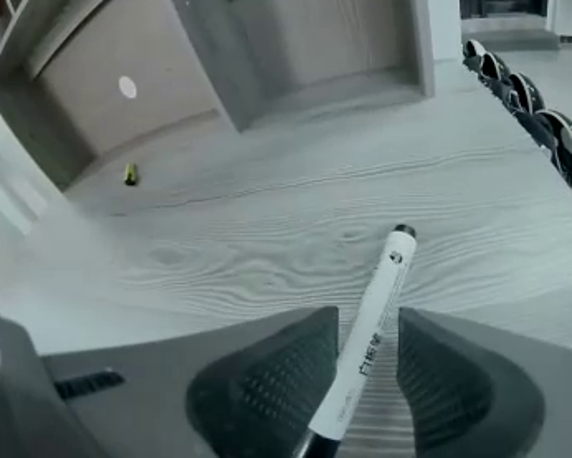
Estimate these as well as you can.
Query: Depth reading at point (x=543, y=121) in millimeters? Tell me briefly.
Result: 439mm.
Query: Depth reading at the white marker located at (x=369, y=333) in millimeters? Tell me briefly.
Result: 112mm.
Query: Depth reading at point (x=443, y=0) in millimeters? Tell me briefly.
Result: 201mm.
